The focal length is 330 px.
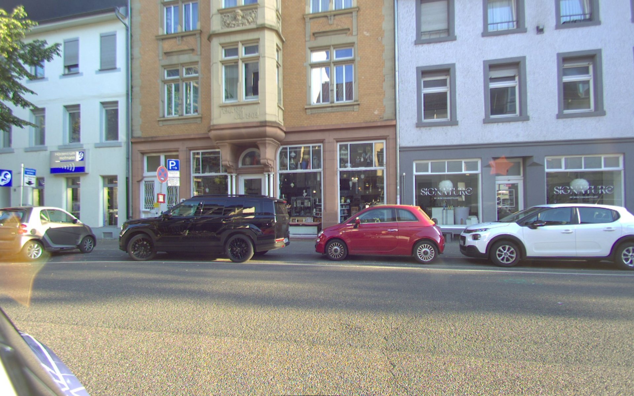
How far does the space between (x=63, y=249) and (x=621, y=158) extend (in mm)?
18560

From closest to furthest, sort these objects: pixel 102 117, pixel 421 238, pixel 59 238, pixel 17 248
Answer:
pixel 421 238
pixel 17 248
pixel 59 238
pixel 102 117

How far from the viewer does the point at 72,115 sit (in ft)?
55.1

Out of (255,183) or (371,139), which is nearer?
(371,139)

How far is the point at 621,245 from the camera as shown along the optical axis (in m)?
7.25

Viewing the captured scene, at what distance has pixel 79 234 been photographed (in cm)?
1081

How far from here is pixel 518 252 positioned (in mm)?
7699

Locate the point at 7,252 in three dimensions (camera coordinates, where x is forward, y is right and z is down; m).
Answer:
(8.91, -8.23, 1.46)

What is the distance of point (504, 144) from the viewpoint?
11649 mm

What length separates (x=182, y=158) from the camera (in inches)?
573

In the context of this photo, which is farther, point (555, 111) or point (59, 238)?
point (555, 111)

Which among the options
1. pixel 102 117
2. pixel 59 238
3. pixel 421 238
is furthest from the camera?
pixel 102 117

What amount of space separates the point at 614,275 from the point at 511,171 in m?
6.09

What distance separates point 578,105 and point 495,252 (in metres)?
9.16

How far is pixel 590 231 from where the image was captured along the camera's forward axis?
734 centimetres

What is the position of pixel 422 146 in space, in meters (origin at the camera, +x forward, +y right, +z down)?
(12.25, 4.12, -1.82)

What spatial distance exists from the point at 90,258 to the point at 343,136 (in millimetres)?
9319

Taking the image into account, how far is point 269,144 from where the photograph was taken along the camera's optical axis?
503 inches

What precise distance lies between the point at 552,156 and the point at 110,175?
18207 millimetres

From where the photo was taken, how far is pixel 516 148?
1161cm

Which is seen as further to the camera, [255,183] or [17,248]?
[255,183]

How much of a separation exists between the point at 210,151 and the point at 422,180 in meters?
10.7

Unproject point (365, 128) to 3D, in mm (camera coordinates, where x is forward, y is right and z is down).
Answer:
(12779, 2062, -2575)
